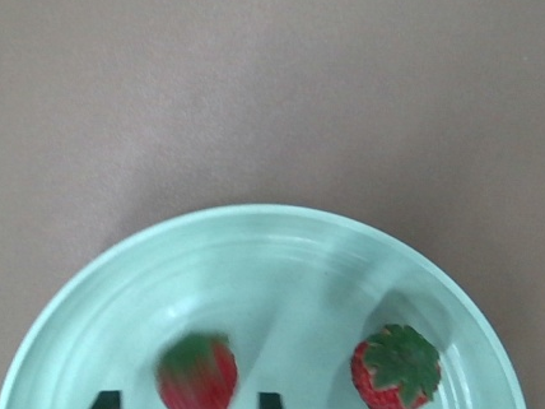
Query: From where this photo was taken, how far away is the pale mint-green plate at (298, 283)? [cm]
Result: about 19.4 cm
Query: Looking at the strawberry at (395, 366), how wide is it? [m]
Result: about 0.032 m
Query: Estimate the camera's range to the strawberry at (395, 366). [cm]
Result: about 17.8 cm
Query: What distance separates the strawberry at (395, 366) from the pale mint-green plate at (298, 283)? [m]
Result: about 0.046 m
